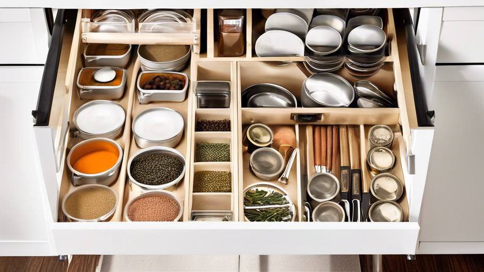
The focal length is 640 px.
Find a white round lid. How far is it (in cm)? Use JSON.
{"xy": [158, 124], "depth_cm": 137.1}
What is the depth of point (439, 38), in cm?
130.6
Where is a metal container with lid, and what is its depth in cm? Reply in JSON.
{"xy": [99, 119], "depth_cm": 135.6}
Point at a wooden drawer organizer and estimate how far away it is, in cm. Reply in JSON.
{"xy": [242, 118], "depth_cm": 135.8}
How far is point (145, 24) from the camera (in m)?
1.372
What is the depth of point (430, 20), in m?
1.285
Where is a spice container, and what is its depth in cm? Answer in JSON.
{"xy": [153, 207], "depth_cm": 124.8}
